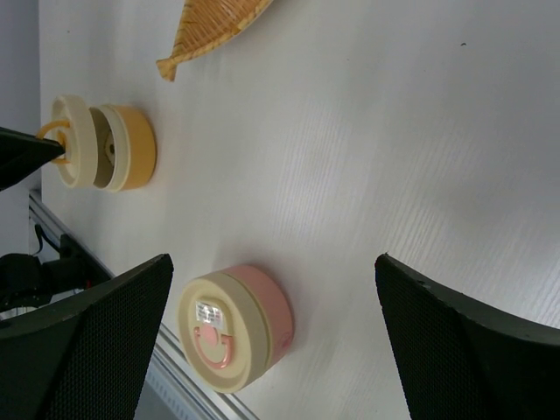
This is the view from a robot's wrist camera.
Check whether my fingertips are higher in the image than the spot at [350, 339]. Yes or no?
Yes.
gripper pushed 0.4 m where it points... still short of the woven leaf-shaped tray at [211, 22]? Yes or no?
no
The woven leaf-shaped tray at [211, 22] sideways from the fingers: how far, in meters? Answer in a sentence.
In the left-right direction, the woven leaf-shaped tray at [211, 22] is displaced from the claw by 0.064 m left.
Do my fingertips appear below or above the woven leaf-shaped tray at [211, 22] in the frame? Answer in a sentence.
The fingertips appear below the woven leaf-shaped tray at [211, 22] in the frame.
